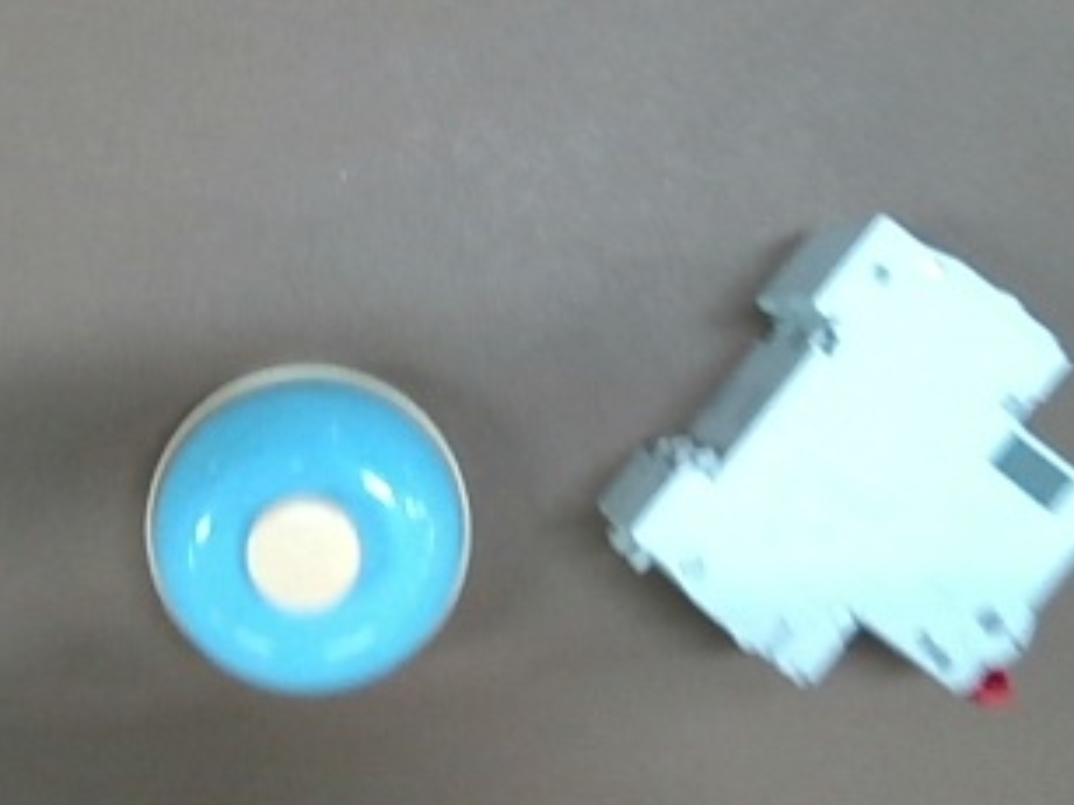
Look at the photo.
- the white breaker physical width: 6.7 cm.
- the white breaker camera range: 23.7 cm.
